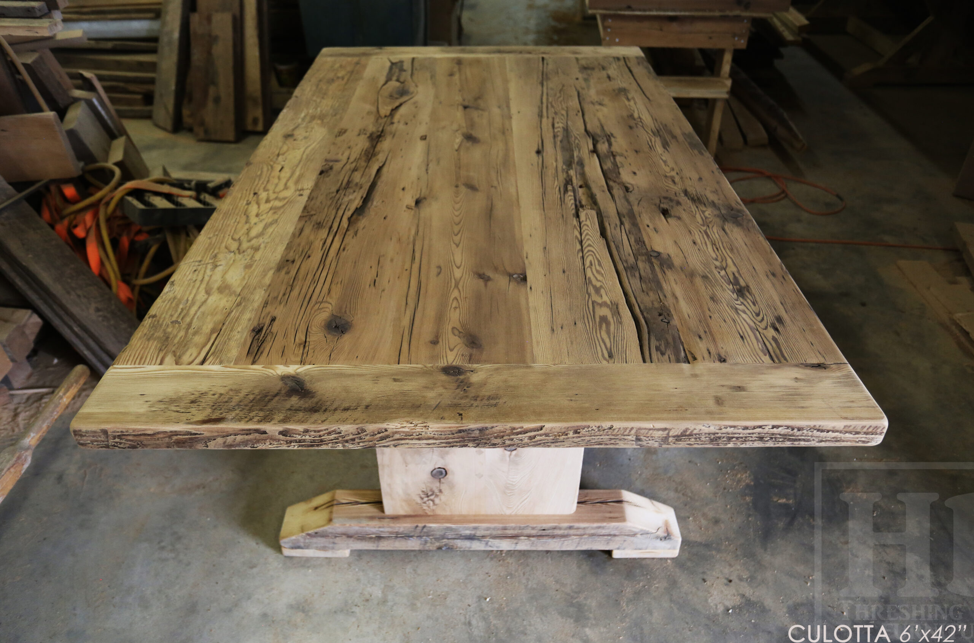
Out of the barnwood plank seen at 475,409 and the table base foot, closest to the camera is the barnwood plank.
Measured along its longest side, the table base foot is about 0.76 m.
The estimate for the length of the barnwood plank seen at 475,409 is 1.04 m.
